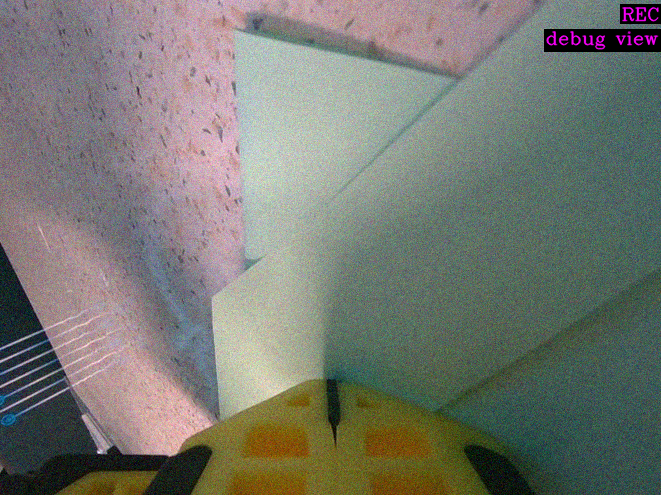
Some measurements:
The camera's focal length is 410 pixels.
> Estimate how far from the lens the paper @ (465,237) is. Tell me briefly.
About 0.057 m.
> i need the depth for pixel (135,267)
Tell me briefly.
Roughly 0.166 m.
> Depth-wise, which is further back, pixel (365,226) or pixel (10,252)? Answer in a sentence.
Pixel (10,252) is more distant.
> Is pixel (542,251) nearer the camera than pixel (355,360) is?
Yes
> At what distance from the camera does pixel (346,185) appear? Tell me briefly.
Around 0.068 m.
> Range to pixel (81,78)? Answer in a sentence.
Its depth is about 0.130 m.
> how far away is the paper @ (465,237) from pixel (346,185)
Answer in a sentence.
They're about 0.022 m apart.
